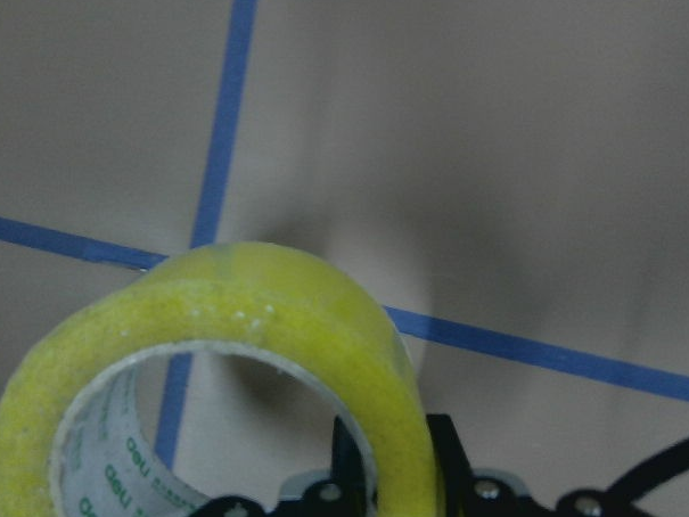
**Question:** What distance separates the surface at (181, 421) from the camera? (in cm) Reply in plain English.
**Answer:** The camera sees the surface at (181, 421) at a depth of 23.2 centimeters.

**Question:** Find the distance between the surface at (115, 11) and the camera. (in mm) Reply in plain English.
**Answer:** The camera is separated from the surface at (115, 11) by 217 millimeters.

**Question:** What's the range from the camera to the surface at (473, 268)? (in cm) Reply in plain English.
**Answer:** The surface at (473, 268) is at a depth of 21.2 centimeters.

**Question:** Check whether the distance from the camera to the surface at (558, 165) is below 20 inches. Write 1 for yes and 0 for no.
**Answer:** 1

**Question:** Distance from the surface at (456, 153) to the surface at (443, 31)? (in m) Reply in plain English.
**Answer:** The 3D distance between the surface at (443, 31) and the surface at (456, 153) comes to 0.047 meters.

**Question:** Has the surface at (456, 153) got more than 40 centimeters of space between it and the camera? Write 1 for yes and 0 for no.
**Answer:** 0

